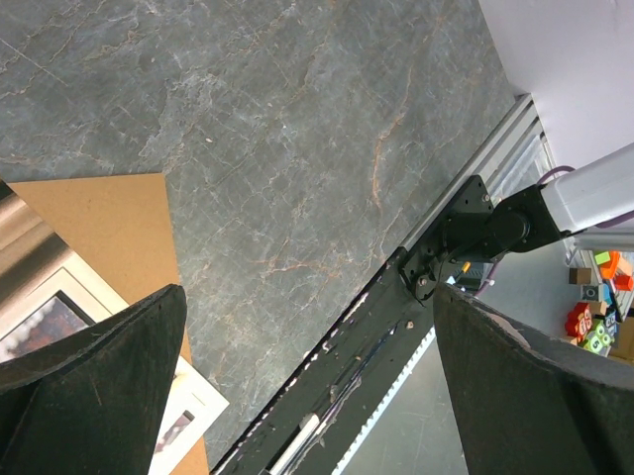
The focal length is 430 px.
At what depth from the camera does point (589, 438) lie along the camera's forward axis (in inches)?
2.53

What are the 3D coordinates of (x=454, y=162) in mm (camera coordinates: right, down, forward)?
(184, -100, 576)

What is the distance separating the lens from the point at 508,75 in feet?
2.16

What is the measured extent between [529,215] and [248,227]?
0.966 ft

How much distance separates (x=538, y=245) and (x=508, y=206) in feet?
0.17

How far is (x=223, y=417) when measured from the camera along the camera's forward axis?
0.38m

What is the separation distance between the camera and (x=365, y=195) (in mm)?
477

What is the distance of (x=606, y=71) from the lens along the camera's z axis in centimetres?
60.2

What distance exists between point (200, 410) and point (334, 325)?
16.2 centimetres

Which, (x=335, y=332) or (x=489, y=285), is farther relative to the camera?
(x=489, y=285)

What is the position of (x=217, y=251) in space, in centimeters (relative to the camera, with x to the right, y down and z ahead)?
(-8.7, 1.3, 37.3)

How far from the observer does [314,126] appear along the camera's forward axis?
435 millimetres

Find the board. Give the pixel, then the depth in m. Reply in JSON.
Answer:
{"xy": [104, 228], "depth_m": 0.315}

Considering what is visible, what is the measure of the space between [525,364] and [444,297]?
52 mm

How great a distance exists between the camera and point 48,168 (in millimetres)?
296

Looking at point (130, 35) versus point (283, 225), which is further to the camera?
point (283, 225)

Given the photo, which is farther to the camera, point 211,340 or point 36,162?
point 211,340

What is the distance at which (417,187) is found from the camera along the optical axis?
53.2 cm
